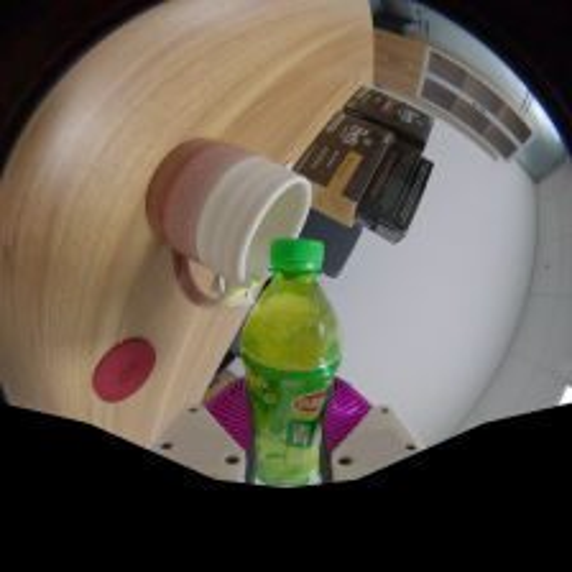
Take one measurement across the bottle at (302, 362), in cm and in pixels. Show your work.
Real size ≈ 4.4 cm
Edge pixels: (243, 362), (338, 362)
Size in the image = 338 − 243 = 95 px
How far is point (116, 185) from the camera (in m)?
0.09
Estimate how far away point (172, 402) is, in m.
0.30
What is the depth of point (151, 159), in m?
0.10
